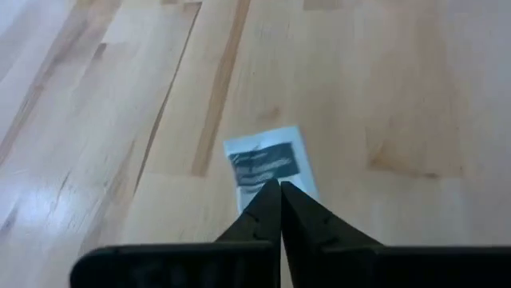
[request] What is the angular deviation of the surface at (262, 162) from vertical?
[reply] 89°
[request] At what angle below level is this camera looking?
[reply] 62°
